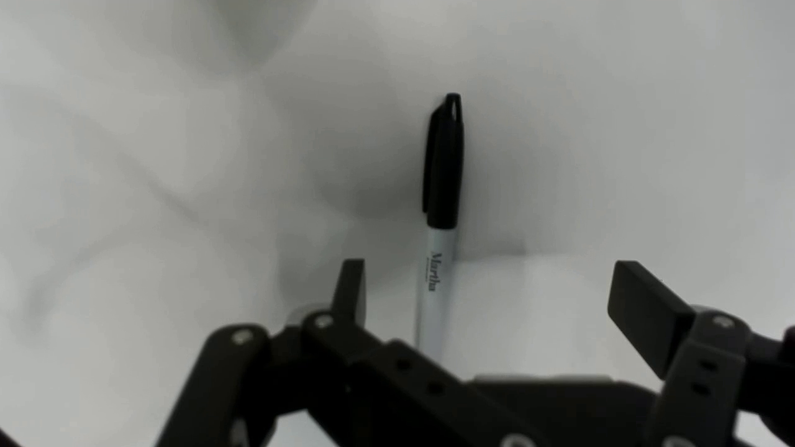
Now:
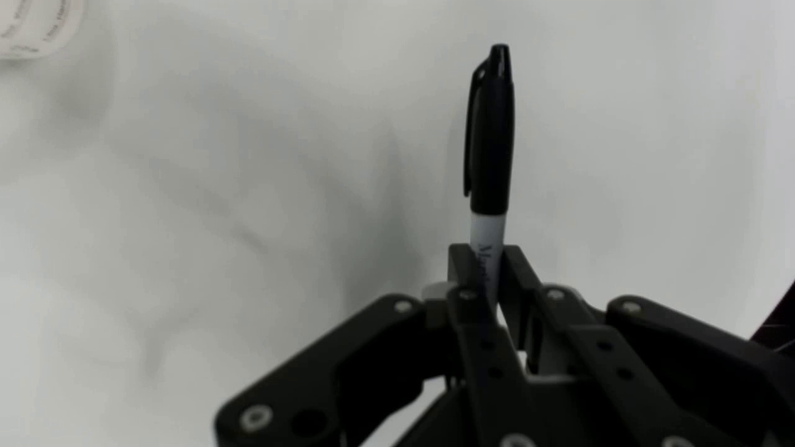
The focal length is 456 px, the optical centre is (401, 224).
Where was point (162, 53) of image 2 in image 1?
[380, 17]
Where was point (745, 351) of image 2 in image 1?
on the gripper
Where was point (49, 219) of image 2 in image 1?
[147, 154]
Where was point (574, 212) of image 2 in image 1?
hidden
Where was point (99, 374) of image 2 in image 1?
[125, 348]
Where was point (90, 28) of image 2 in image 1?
out of view
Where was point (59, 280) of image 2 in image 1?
[125, 228]
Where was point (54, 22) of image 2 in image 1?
out of view
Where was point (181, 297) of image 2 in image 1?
[265, 297]
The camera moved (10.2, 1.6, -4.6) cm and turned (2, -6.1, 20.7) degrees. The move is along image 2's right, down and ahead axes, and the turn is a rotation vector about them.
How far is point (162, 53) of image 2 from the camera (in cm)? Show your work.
Match in image 1: (380, 17)
Lens distortion: small
With the camera's turn undone = (380, 17) rotated by (-2, 6.1, -20.7) degrees = (360, 49)
Disparity in x = 360 - 162 = 198 px
Pixels from centre = 360 - 401 = -41 px
Depth = (focal length * move right - pixels from centre * move ahead) / disparity = (456 * 10.2 - (-41) * (-4.6)) / 198 = (4651.2 - 188.6) / 198 = 4462.6 / 198 = 22.5 cm
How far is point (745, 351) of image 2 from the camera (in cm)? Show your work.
Match in image 1: it moves with the camera, so can't triangulate
Depth by eye ~ 10.2 cm
